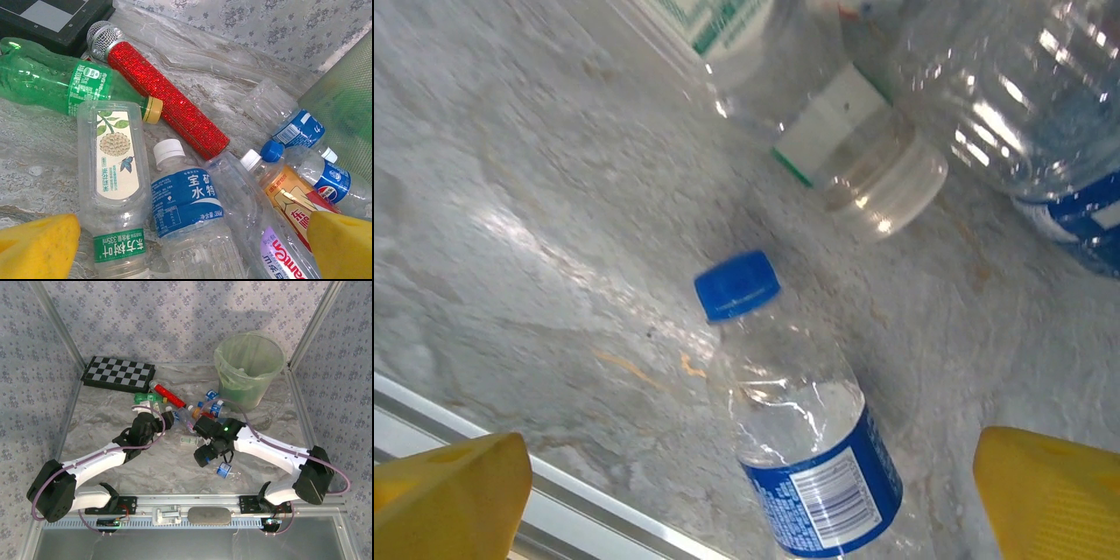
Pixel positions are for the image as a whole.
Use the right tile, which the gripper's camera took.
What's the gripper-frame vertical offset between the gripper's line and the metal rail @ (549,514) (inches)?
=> down 5.0 inches
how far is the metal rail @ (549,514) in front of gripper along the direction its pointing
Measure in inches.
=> roughly 3.3 inches
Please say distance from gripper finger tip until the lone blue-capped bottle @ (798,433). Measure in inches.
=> roughly 2.8 inches
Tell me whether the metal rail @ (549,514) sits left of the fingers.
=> yes
